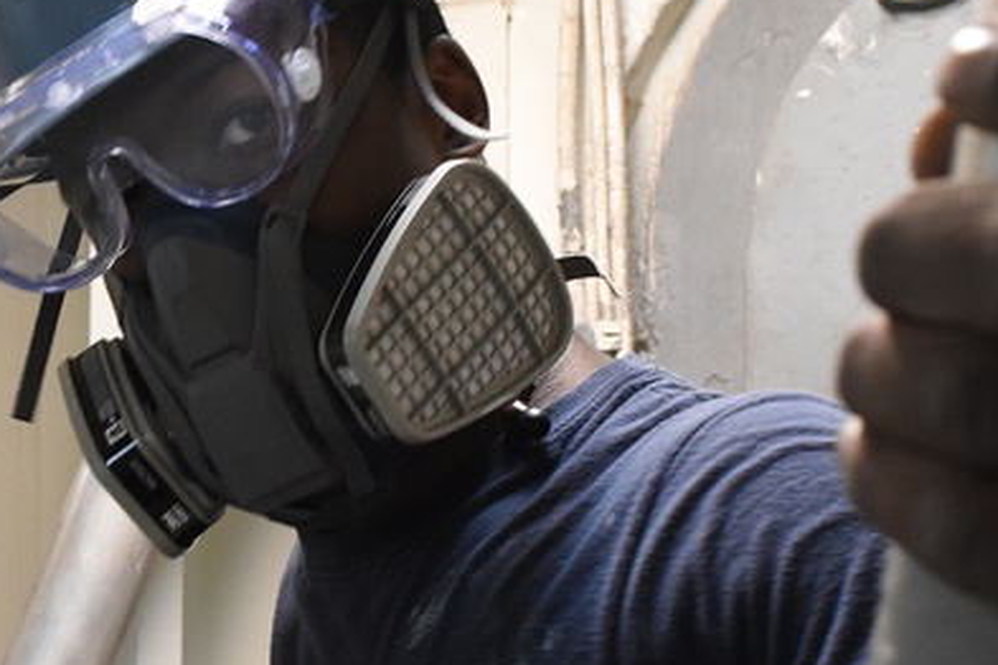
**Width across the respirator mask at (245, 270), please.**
Approximately 19.7 centimetres.

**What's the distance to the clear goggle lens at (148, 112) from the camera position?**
Approximately 113.1 centimetres.

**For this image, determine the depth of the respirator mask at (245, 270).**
Approximately 112.3 centimetres.

